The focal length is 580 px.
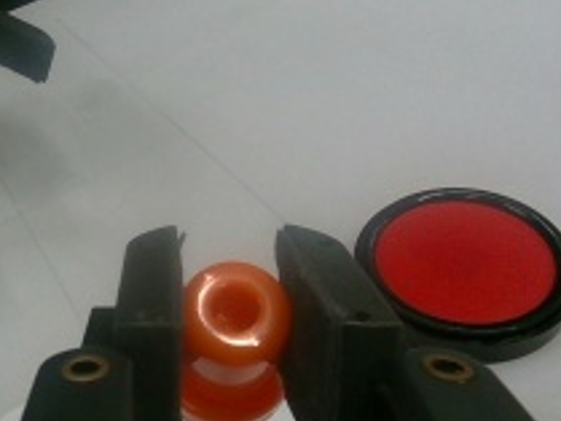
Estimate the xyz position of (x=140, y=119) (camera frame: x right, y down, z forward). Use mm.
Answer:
(-76, -50, 312)

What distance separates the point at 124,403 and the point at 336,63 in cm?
29.1

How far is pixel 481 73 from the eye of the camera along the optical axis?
307 mm

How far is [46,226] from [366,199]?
0.143m

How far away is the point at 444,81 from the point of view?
0.306 metres

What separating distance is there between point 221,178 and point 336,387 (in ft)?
0.659

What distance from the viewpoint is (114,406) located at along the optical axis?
6.0cm

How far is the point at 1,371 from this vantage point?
0.661 ft

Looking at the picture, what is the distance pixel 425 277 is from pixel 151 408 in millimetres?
145

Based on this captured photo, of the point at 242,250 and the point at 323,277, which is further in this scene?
the point at 242,250

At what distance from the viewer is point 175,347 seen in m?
0.074

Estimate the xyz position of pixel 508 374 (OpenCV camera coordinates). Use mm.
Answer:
(68, 50, 188)

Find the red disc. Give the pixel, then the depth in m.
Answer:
[468, 266], 0.205 m

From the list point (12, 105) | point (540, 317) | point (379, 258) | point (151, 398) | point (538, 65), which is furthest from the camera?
point (12, 105)

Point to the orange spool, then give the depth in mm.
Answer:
(232, 325), 92 mm

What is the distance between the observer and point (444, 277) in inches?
7.96

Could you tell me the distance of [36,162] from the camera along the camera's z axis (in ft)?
0.965

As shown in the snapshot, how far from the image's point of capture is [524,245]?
209mm

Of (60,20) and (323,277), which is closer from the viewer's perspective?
(323,277)
